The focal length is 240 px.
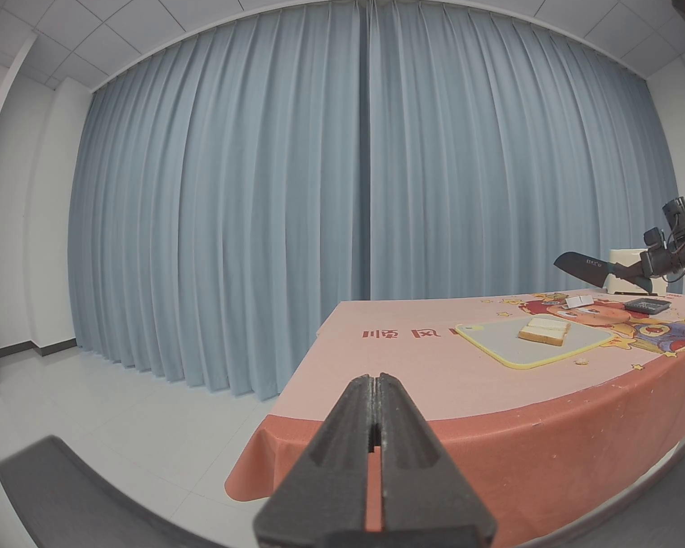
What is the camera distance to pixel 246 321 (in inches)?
52.00

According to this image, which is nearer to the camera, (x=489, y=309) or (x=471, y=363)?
(x=471, y=363)

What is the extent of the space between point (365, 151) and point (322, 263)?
0.655 meters

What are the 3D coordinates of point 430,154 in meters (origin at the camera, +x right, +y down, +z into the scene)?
(0.480, -0.661, 1.155)

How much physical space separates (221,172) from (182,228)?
429 millimetres

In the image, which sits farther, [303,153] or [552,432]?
[303,153]

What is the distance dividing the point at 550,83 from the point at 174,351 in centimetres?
328.4

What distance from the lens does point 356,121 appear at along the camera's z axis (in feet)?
3.764

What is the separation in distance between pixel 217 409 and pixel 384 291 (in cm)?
117.8

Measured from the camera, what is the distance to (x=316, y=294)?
1236 millimetres

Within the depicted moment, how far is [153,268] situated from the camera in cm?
134.3

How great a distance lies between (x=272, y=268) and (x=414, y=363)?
1.120 m

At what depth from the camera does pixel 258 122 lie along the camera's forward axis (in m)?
1.197

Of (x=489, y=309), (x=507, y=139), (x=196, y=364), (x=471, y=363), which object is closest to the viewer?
(x=471, y=363)

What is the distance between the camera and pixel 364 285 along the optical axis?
123.7cm

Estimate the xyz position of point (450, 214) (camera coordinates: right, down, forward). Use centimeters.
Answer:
(57.5, -31.3, 115.0)

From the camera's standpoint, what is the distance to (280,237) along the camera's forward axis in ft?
4.132

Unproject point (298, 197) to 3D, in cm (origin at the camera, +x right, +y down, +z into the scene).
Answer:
(-24.5, -41.5, 124.2)

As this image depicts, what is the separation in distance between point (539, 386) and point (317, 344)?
0.320 metres

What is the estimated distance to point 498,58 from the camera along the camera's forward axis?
103.9cm

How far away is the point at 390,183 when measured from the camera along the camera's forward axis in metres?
1.179

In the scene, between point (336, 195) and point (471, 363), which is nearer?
point (471, 363)

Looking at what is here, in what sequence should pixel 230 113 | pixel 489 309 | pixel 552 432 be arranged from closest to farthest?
pixel 552 432 → pixel 489 309 → pixel 230 113
